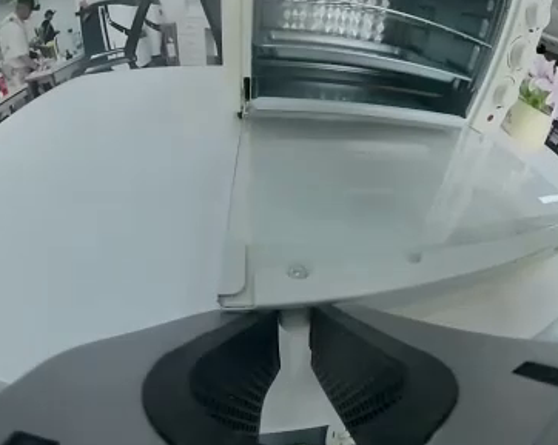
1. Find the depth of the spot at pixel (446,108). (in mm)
289 mm.
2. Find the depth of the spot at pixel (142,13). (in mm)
930 mm.
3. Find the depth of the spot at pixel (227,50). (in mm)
190 mm.
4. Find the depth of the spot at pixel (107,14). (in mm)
1625 mm.
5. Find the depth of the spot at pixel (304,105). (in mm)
247 mm.
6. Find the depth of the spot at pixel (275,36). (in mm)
345 mm.
